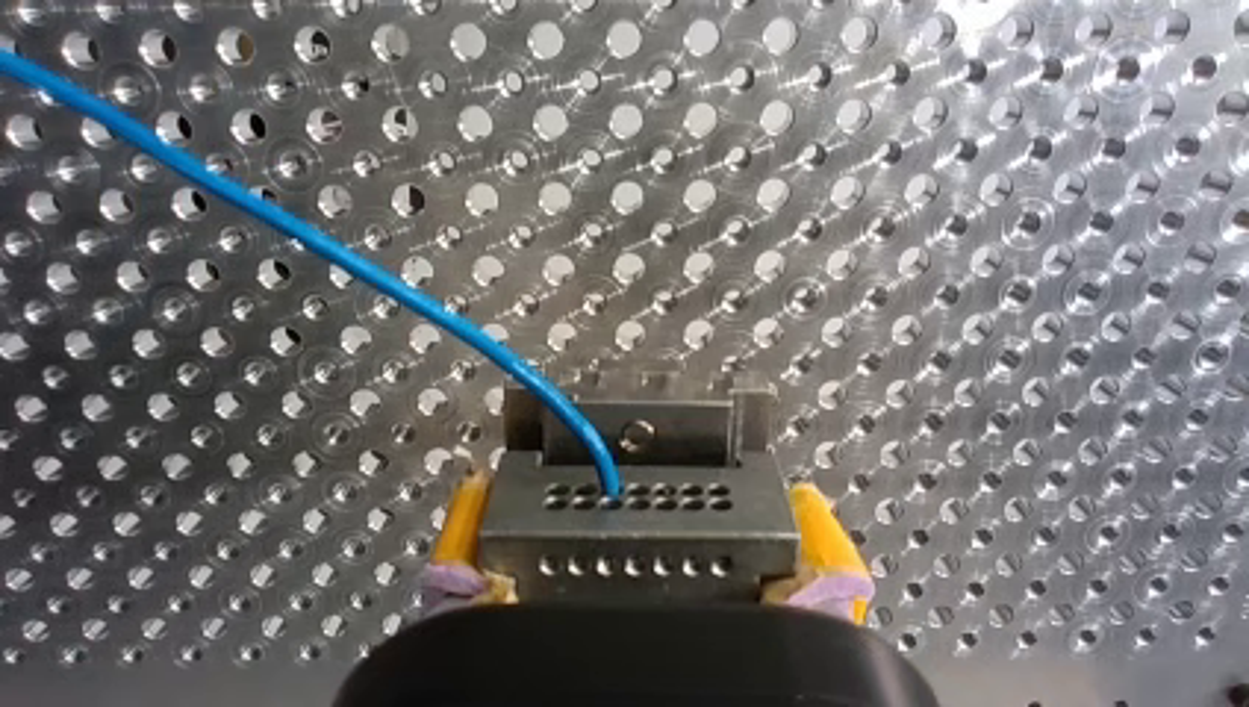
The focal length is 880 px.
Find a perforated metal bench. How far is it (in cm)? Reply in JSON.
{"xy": [955, 266], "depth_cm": 25.1}
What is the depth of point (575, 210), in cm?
24.4
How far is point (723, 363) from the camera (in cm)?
26.1
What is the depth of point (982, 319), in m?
0.256
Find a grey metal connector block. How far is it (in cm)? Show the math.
Pixel: (634, 522)
Edges: (487, 494), (787, 494)
Apparent size = 787 - 487 = 300 px
Actual size: about 4.1 cm
Depth = focal length * actual size / apparent size = 880 * 4.1 / 300 = 12.0 cm
